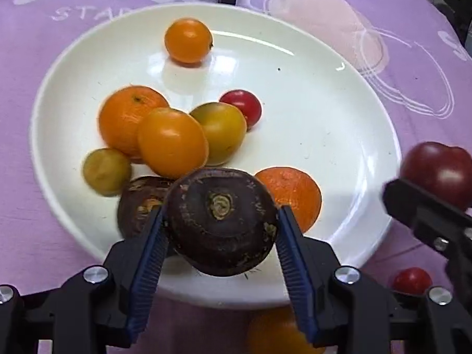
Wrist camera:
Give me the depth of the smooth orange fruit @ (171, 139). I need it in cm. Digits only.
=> 15.7
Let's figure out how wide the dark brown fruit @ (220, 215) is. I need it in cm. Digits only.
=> 4.0
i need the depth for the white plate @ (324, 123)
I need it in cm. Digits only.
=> 25.5
